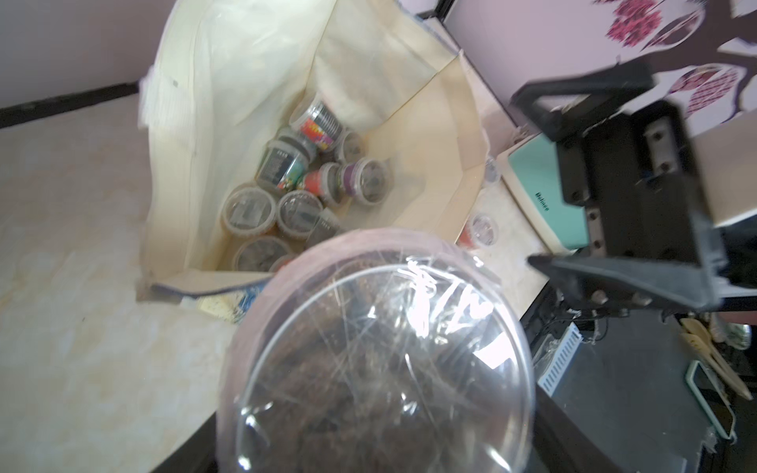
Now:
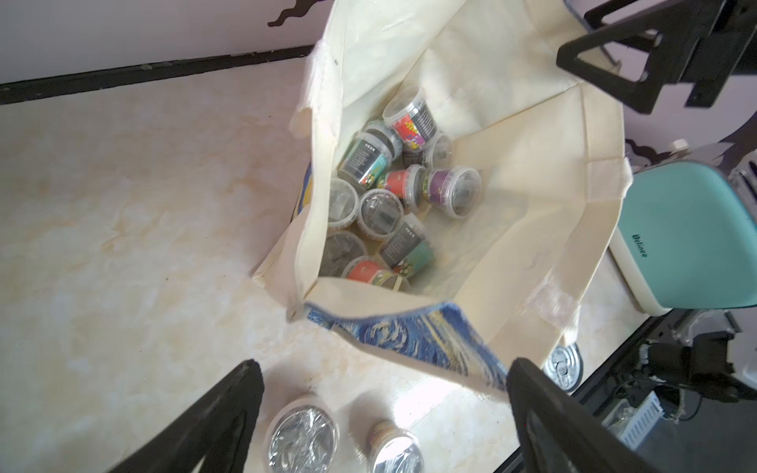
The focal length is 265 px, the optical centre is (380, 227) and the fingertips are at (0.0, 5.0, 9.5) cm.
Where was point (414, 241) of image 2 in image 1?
[330, 232]
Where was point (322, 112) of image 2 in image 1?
[161, 127]
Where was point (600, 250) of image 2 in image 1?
[467, 211]
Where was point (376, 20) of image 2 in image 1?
[243, 38]
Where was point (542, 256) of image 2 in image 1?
[426, 223]
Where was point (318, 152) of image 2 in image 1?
[160, 162]
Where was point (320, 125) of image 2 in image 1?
[161, 139]
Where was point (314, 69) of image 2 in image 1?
[145, 91]
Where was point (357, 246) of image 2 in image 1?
[280, 247]
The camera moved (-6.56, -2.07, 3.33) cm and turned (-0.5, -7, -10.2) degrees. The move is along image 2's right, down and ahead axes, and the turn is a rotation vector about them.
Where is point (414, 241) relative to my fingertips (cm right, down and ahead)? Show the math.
In image 1: (330, 232)
Lens distortion: small
Without the rotation = (330, 232) rotated by (0.5, 7, 10.2) degrees = (363, 224)
Disparity in x = 363 - 414 = -51 px
Pixels from centre = 363 - 380 = -17 px
Depth = (focal length * move right - pixels from centre * move ahead) / disparity = (265 * (-6.56) - (-17) * 3.33) / (-51) = (-1738.4 - (-56.61)) / (-51) = -1681.79 / (-51) = 33.0 cm
Right of the camera = (x - centre x) * depth / focal length = (414 - 380) * 33.0 / 265 = 4.2 cm
Down from the camera = (y - centre y) * depth / focal length = (241 - 227) * 33.0 / 265 = 1.7 cm
Offset = (right, down, depth) - fingertips = (4.2, 1.7, 33.0) - (0.0, 5.0, 9.5) = (4.2, -3.3, 23.5) cm
Is that point where the fingertips would close? no
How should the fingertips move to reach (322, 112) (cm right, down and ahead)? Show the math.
In image 1: (161, 127)
Lens distortion: small
Without the rotation = (161, 127) rotated by (0.5, 7, 10.2) degrees = (229, 101)
Disparity in x = 229 - 322 = -93 px
Pixels from centre = 229 - 380 = -151 px
Depth = (focal length * move right - pixels from centre * move ahead) / disparity = (265 * (-6.56) - (-151) * 3.33) / (-93) = (-1738.4 - (-502.83)) / (-93) = -1235.57 / (-93) = 13.3 cm
Right of the camera ≈ -2.9 cm
Down from the camera ≈ -5.4 cm
Offset = (right, down, depth) - fingertips = (-2.9, -5.4, 13.3) - (0.0, 5.0, 9.5) = (-2.9, -10.4, 3.8) cm
Is that point where the fingertips would close? no
